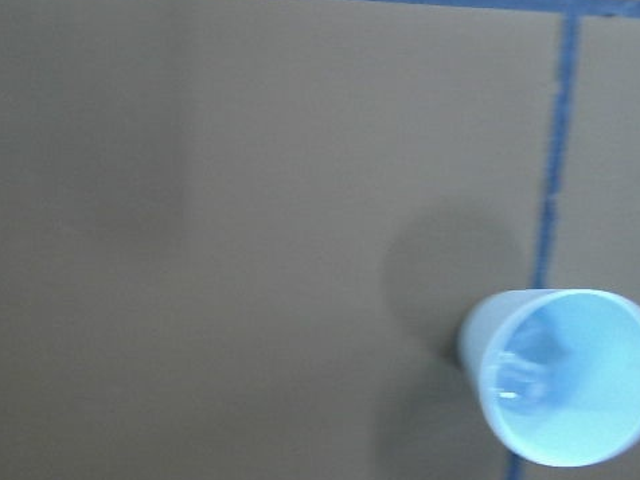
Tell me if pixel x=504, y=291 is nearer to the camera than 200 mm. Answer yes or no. No.
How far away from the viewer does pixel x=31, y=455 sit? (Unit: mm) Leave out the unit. 339
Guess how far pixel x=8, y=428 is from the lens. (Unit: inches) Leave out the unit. 13.3
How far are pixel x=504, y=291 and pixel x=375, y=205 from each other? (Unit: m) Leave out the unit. 0.086
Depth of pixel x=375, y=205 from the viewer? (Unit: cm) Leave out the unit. 34.2
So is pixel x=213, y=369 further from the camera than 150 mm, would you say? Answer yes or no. Yes.
